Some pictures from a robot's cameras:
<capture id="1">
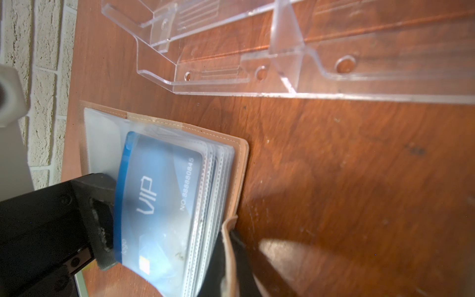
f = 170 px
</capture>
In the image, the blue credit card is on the left.
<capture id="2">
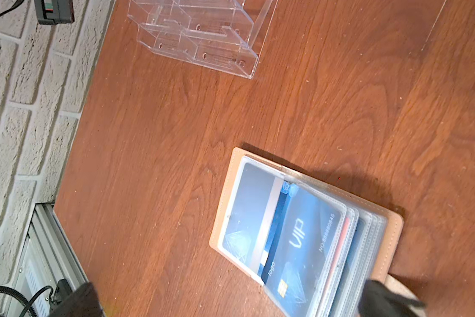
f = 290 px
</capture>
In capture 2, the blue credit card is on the right.
